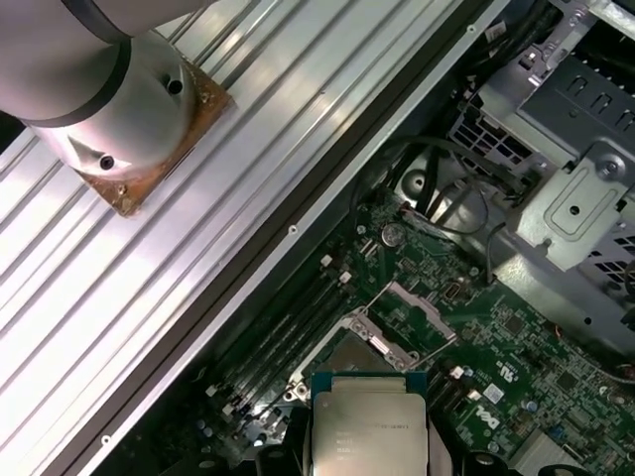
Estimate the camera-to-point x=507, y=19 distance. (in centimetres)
about 24.7 centimetres
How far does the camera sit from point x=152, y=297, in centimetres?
about 37.6 centimetres
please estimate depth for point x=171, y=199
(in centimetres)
about 38.5 centimetres
